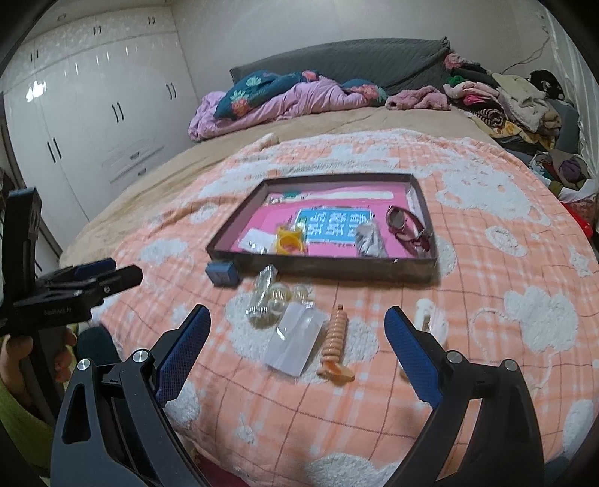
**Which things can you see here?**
A bed with a shallow dark box, a small blue box, clear and silvery packets, an orange ridged item, piled clothes and white cupboards.

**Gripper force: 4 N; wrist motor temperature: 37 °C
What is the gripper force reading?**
4 N

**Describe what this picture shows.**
Two grippers are over a bed covered with an orange and white sheet, where small items lie in and around a shallow box, with bedding and clothes piled behind.

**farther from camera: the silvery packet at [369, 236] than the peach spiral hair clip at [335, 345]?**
Yes

